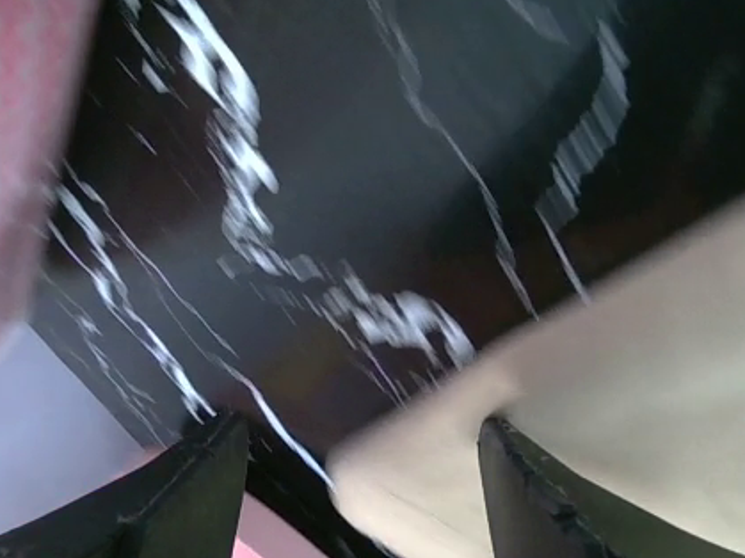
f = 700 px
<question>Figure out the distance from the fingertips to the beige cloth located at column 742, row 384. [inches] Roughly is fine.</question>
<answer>3 inches</answer>
